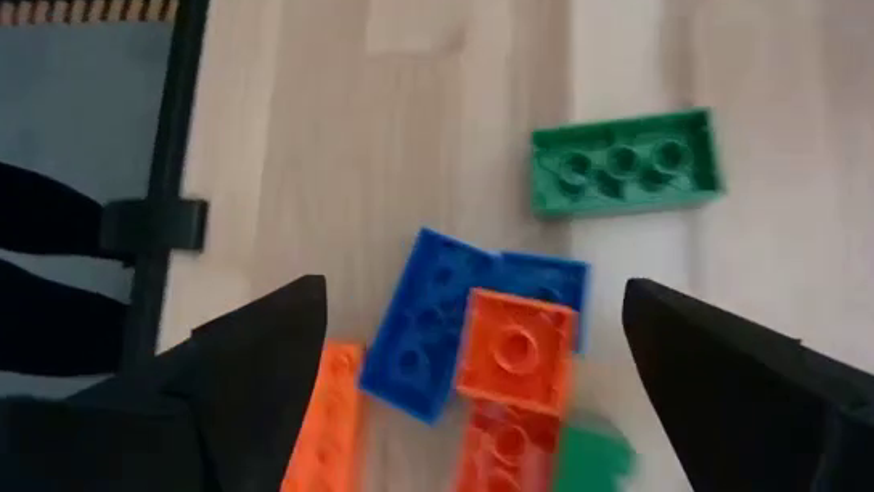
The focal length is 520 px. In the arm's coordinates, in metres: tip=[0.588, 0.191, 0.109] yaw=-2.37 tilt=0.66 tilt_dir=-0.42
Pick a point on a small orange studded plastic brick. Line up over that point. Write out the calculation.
Small orange studded plastic brick: at (518, 344)
Where the gripper would land: (517, 307)
Offset right in the picture ≈ -0.001 m
Offset up in the picture ≈ -0.012 m
Picture right, in the arm's axes = (cos(yaw), sin(yaw)) = (cos(-2.37), sin(-2.37)) = (-0.717, -0.697)
Picture up, in the arm's axes = (-sin(yaw), cos(yaw)) = (0.697, -0.717)
Move = offset right · picture right + offset up · picture up = -0.001 · (-0.717, -0.697) + (-0.012) · (0.697, -0.717) = (-0.008, 0.009) m
Target = tip + move = (0.588, 0.191) + (-0.008, 0.009) = (0.580, 0.200) m
Distance to move = √((-0.008)² + 0.009²) = 0.012 m
Already lined up (within 0.02 m)? 0.012 < 0.02, so yes
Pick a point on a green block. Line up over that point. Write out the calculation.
Green block: at (632, 164)
Where the gripper would land: (517, 307)
Offset right in the picture ≈ 0.041 m
Offset up in the picture ≈ 0.052 m
Picture right, in the arm's axes = (cos(yaw), sin(yaw)) = (cos(-2.37), sin(-2.37)) = (-0.717, -0.697)
Picture up, in the arm's axes = (-sin(yaw), cos(yaw)) = (0.697, -0.717)
Move = offset right · picture right + offset up · picture up = 0.041 · (-0.717, -0.697) + 0.052 · (0.697, -0.717) = (0.007, -0.066) m
Target = tip + move = (0.588, 0.191) + (0.007, -0.066) = (0.595, 0.125) m
Distance to move = √(0.007² + (-0.066)²) = 0.066 m
Already lined up (within 0.02 m)? 0.066 ≥ 0.02, so no
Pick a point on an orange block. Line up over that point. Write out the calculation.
Orange block: at (511, 438)
Where the gripper would land: (517, 307)
Offset right in the picture ≈ -0.006 m
Offset up in the picture ≈ -0.044 m
Picture right, in the arm's axes = (cos(yaw), sin(yaw)) = (cos(-2.37), sin(-2.37)) = (-0.717, -0.697)
Picture up, in the arm's axes = (-sin(yaw), cos(yaw)) = (0.697, -0.717)
Move = offset right · picture right + offset up · picture up = -0.006 · (-0.717, -0.697) + (-0.044) · (0.697, -0.717) = (-0.026, 0.036) m
Target = tip + move = (0.588, 0.191) + (-0.026, 0.036) = (0.562, 0.227) m
Distance to move = √((-0.026)² + 0.036²) = 0.044 m
Already lined up (within 0.02 m)? 0.044 ≥ 0.02, so no
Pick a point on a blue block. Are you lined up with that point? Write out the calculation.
Blue block: at (407, 373)
Where the gripper would land: (517, 307)
Offset right in the picture ≈ -0.044 m
Offset up in the picture ≈ -0.023 m
Picture right, in the arm's axes = (cos(yaw), sin(yaw)) = (cos(-2.37), sin(-2.37)) = (-0.717, -0.697)
Picture up, in the arm's axes = (-sin(yaw), cos(yaw)) = (0.697, -0.717)
Move = offset right · picture right + offset up · picture up = -0.044 · (-0.717, -0.697) + (-0.023) · (0.697, -0.717) = (0.016, 0.047) m
Target = tip + move = (0.588, 0.191) + (0.016, 0.047) = (0.604, 0.238) m
Distance to move = √(0.016² + 0.047²) = 0.050 m
Lined up (within 0.02 m)? 0.050 ≥ 0.02, so no
